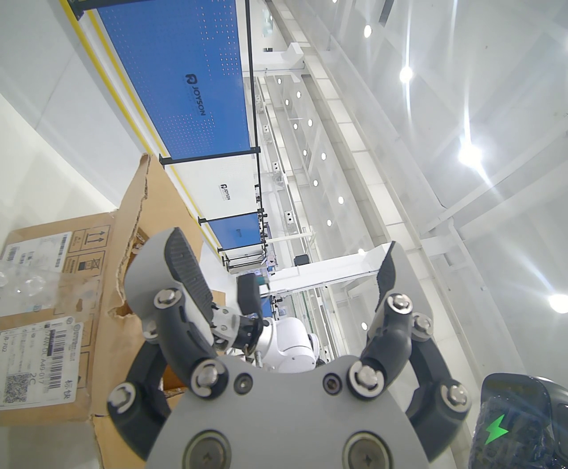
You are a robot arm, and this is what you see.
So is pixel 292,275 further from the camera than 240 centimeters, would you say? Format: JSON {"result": true}
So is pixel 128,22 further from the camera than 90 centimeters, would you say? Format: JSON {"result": true}
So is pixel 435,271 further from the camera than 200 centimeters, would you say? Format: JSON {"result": true}
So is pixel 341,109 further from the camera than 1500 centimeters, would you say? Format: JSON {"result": false}
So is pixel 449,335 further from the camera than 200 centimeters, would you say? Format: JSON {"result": true}
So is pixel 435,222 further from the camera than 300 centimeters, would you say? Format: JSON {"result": true}
